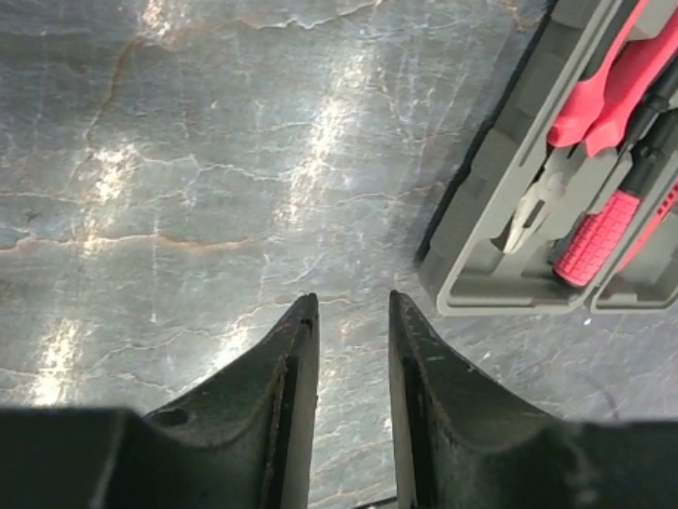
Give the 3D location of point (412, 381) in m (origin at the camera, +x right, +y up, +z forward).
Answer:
(0.011, -0.019, 0.090)

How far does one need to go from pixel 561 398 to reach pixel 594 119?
29.8 centimetres

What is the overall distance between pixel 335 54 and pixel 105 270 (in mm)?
97

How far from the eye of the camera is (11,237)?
160 millimetres

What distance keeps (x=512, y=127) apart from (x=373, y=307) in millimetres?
98

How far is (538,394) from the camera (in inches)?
16.72

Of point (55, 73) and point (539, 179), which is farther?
point (539, 179)

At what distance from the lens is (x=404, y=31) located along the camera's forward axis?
0.185 metres

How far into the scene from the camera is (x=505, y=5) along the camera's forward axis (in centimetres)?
20.0

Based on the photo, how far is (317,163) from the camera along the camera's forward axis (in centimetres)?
19.9

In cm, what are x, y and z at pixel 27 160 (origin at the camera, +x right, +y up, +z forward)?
(-8.0, 2.4, 15.0)

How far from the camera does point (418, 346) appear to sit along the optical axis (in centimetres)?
10.4

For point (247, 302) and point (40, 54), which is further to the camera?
point (247, 302)

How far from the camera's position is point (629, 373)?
1.687 feet

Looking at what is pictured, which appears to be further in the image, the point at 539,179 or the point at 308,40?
the point at 539,179

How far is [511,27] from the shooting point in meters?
0.207

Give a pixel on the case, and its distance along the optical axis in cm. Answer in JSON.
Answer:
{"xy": [514, 267], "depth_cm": 28.6}

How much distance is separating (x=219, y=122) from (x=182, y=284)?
6.0 cm
